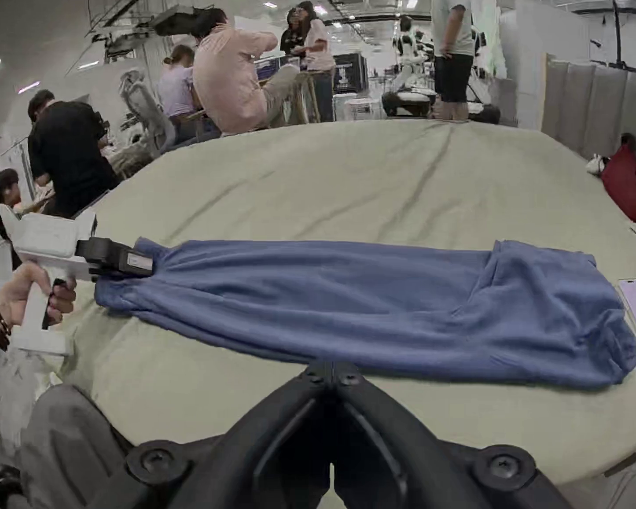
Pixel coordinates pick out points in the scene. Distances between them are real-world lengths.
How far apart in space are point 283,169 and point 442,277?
0.463 meters

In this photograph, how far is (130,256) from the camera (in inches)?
11.48

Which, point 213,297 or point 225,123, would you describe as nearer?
point 213,297

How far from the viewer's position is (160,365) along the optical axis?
21.6 cm

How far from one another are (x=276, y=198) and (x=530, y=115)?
3251mm

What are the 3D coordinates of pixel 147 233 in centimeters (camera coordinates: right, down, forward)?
(-35.5, -4.1, 44.4)

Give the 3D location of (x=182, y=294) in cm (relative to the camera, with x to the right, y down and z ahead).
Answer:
(-16.1, 4.8, 27.1)

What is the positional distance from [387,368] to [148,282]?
0.313m

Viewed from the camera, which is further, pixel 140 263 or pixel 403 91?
pixel 403 91

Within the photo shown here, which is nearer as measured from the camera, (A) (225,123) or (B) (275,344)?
(B) (275,344)

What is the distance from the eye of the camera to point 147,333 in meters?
0.250

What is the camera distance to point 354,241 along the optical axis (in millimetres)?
324

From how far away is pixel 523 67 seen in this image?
157.6 cm

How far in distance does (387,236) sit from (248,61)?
145.5 cm

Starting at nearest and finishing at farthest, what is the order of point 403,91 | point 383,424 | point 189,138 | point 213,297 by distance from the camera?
point 383,424
point 213,297
point 189,138
point 403,91

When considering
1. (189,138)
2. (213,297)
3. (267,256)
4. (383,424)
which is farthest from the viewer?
(189,138)

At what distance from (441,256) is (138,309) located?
0.380 m

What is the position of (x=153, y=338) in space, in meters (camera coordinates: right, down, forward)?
(-0.192, 0.098, 0.243)

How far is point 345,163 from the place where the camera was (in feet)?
1.813

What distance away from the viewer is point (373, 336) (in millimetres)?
205

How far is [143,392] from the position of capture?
0.625ft

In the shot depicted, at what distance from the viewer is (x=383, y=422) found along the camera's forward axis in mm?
62

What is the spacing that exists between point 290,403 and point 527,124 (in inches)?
136.00
